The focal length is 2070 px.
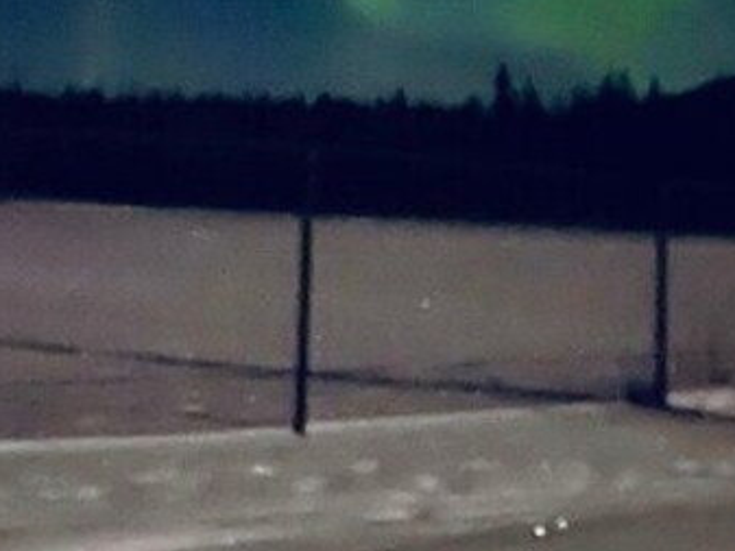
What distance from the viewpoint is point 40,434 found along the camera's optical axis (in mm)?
12095

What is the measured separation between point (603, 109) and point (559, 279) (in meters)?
34.9

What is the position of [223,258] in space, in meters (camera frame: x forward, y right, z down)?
(32.11, -2.23, -0.27)

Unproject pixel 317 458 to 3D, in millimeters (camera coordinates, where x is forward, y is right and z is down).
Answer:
(11440, -275, 1001)

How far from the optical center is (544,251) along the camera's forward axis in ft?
120

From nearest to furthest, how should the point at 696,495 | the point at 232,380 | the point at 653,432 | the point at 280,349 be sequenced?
the point at 696,495
the point at 653,432
the point at 232,380
the point at 280,349

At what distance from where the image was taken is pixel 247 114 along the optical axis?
57.4m

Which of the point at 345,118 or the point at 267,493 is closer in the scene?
the point at 267,493

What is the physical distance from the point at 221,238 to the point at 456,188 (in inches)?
443

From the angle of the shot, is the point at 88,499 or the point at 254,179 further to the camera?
the point at 254,179

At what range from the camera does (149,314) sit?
22.4 meters

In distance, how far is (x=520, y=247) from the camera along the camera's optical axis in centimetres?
3709

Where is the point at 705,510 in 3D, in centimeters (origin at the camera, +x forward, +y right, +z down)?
(993, 160, 111)

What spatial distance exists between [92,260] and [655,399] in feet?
56.6

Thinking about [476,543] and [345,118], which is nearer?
[476,543]

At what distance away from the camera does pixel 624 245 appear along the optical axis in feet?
137

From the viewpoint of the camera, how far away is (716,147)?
66.0m

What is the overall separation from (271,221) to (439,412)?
2539cm

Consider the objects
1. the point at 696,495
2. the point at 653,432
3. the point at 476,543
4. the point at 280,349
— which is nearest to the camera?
the point at 476,543

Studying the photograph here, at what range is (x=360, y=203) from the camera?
29949mm

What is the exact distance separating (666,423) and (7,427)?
4237 millimetres

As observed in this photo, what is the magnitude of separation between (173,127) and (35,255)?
64.6 ft

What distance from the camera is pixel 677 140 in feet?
213
